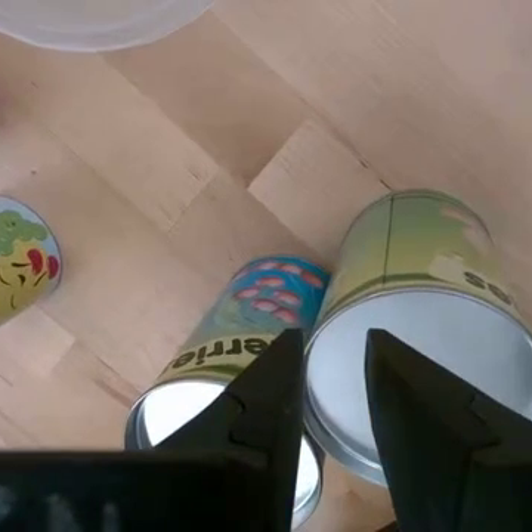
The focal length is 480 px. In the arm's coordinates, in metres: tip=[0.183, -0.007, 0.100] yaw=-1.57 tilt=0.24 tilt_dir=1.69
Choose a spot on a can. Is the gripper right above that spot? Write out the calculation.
Can: at (417, 285)
Spot straight below the gripper: (354, 311)
Gap right in the image: about 0.015 m
Gap up in the image: about 0.009 m
Image right, in the arm's axes = (cos(yaw), sin(yaw)) = (cos(-1.57), sin(-1.57)) = (0.001, -1.000)
Image up, in the arm's axes = (-sin(yaw), cos(yaw)) = (1.000, 0.001)
Move = gap right * image right + gap up * image up = 0.015 * (0.001, -1.000) + 0.009 * (1.000, 0.001) = (0.009, -0.015) m
Target = tip + move = (0.183, -0.007) + (0.009, -0.015) = (0.192, -0.022) m
Distance to move = sqrt(0.009^2 + (-0.015)^2) = 0.017 m
Lined up (within 0.02 m)? 0.017 < 0.02, so yes
